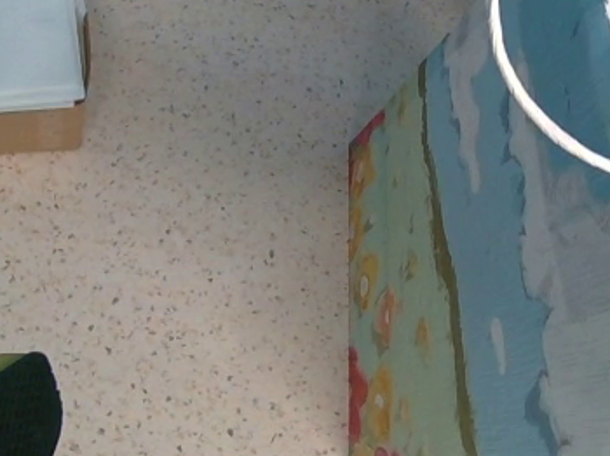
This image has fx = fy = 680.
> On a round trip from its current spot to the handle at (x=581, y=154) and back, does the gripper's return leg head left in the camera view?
Yes.
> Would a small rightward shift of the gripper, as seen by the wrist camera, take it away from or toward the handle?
Toward.
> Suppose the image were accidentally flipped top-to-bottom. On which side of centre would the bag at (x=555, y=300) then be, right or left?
Right.
